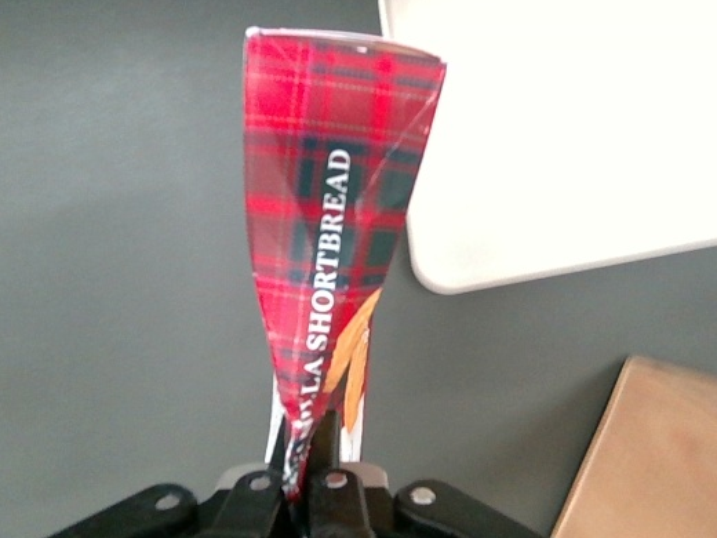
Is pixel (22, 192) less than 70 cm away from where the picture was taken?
Yes
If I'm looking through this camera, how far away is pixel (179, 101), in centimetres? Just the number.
39.8
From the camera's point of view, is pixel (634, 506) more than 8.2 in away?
Yes
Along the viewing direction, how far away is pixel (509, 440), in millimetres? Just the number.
513
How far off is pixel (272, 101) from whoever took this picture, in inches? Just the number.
4.1
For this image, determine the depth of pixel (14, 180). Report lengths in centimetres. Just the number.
39.7
